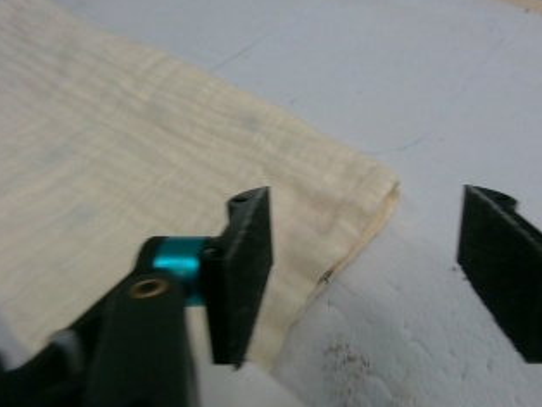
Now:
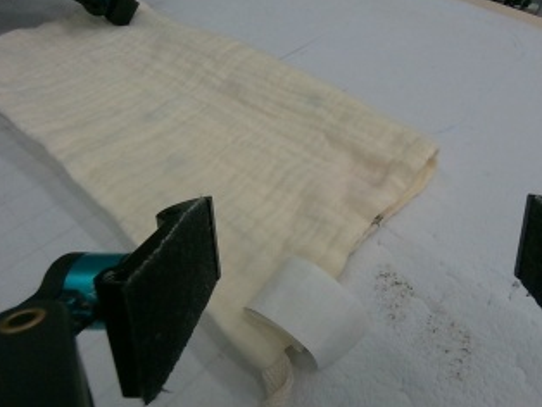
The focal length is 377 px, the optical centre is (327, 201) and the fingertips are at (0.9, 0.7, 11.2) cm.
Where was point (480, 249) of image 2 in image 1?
[452, 302]
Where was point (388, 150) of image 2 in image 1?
[338, 186]
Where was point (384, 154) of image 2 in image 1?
[332, 191]
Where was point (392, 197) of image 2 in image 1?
[342, 247]
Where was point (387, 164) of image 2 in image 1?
[336, 204]
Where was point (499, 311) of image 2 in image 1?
[477, 386]
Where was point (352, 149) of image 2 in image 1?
[295, 185]
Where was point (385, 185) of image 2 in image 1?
[334, 232]
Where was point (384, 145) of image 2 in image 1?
[332, 180]
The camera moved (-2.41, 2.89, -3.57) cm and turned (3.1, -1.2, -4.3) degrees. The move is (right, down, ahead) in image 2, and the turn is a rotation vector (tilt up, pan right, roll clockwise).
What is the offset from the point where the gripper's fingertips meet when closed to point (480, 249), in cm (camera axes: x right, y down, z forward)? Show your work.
Match in image 1: (452, 302)
Lens distortion: small
Corrected for the turn = (452, 302) rotated by (-3.1, 1.2, 4.3) degrees = (454, 335)
Parallax in y = 335 − 249 = 86 px
Pixels from centre = 335 − 201 = 134 px
Depth = (focal length × move down − pixels from centre × move ahead) / parallax = (377 × 2.89 − 134 × (-3.57)) / 86 = (1089.53 − (-478.38)) / 86 = 1567.91 / 86 = 18.2 cm
Right of the camera = (x − centre x) × depth / focal length = (480 − 327) × 18.2 / 377 = 7.4 cm
Down from the camera = (y − centre y) × depth / focal length = (249 − 201) × 18.2 / 377 = 2.3 cm
Offset = (right, down, depth) − fingertips = (7.4, 2.3, 18.2) − (0.9, 0.7, 11.2) = (6.5, 1.6, 7.0) cm
Would closing now pinch that exact spot? no
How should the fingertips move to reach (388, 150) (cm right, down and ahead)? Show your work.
Match in image 1: (338, 186)
Lens distortion: small
Corrected for the turn = (338, 186) rotated by (-3.1, 1.2, 4.3) degrees = (346, 208)
Parallax in y = 208 − 150 = 58 px
Pixels from centre = 208 − 201 = 7 px
Depth = (focal length × move down − pixels from centre × move ahead) / parallax = (377 × 2.89 − 7 × (-3.57)) / 58 = (1089.53 − (-24.99)) / 58 = 1114.52 / 58 = 19.2 cm
Right of the camera = (x − centre x) × depth / focal length = (388 − 327) × 19.2 / 377 = 3.1 cm
Down from the camera = (y − centre y) × depth / focal length = (150 − 201) × 19.2 / 377 = -2.6 cm
Offset = (right, down, depth) − fingertips = (3.1, -2.6, 19.2) − (0.9, 0.7, 11.2) = (2.2, -3.3, 8.0) cm
Would closing now pinch that exact spot? no
